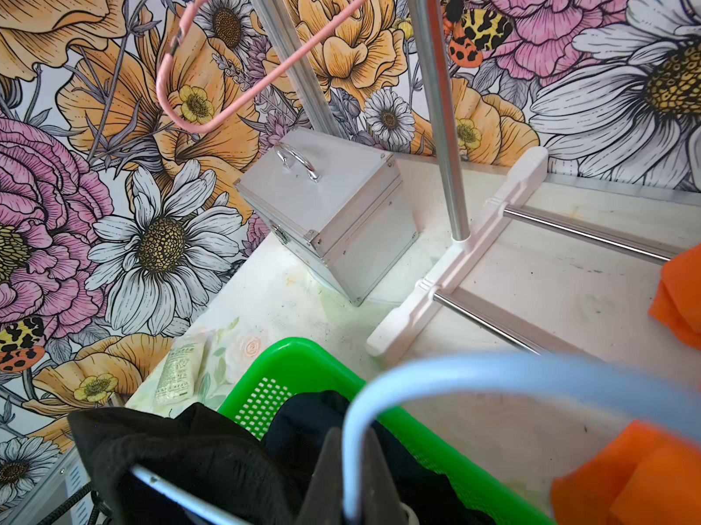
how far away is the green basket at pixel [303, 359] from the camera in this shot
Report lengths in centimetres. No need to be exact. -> approx. 37 centimetres
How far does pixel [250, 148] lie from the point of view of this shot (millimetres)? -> approx. 639 millimetres
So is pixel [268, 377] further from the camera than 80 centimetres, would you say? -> no
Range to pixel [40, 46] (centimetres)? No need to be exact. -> approx. 40 centimetres
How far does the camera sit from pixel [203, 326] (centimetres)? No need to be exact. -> approx. 59 centimetres
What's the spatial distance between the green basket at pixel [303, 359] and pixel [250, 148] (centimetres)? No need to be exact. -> approx. 46 centimetres
